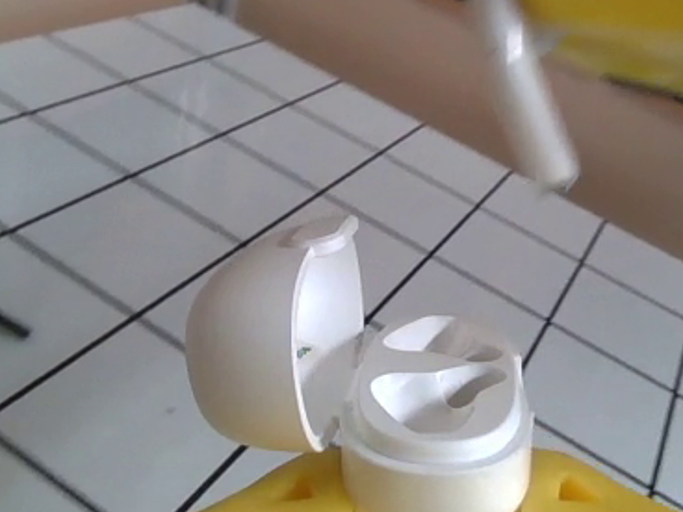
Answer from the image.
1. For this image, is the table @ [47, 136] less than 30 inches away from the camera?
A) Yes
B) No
A
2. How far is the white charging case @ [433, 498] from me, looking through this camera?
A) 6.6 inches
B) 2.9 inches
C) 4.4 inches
B
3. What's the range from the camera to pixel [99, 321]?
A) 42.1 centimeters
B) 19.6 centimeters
A
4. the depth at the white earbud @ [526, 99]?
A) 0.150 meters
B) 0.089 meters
B
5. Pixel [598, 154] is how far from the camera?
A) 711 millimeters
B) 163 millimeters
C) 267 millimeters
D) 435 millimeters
A
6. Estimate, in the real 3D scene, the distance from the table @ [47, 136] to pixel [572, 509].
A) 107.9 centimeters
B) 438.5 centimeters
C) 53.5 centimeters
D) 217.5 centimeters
C
